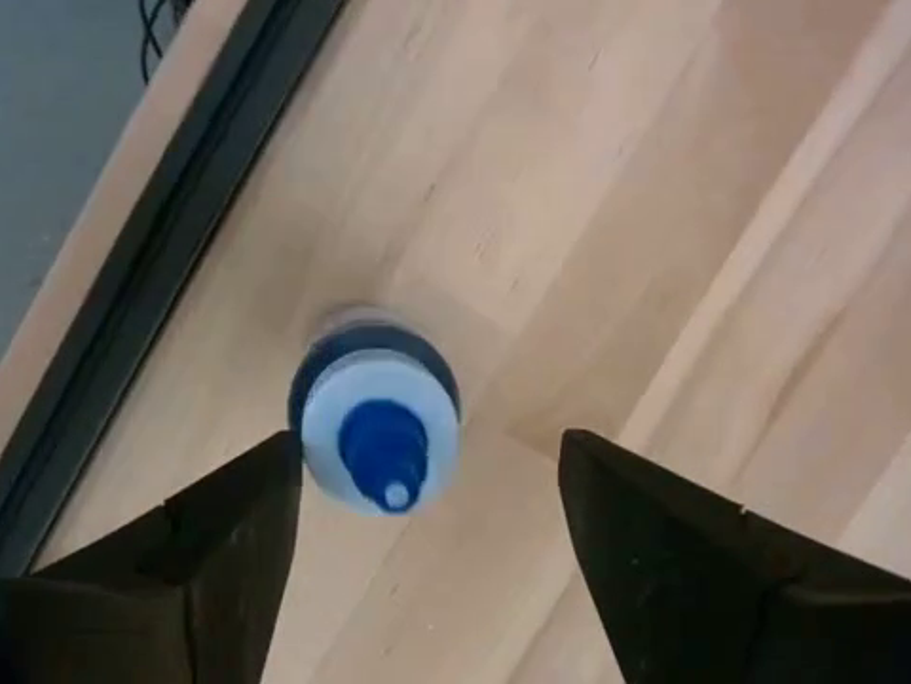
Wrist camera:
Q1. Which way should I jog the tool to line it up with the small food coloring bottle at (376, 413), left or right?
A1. left

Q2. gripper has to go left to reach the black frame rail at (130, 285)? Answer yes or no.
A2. yes

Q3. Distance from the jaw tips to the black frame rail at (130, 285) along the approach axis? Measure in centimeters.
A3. 6.8

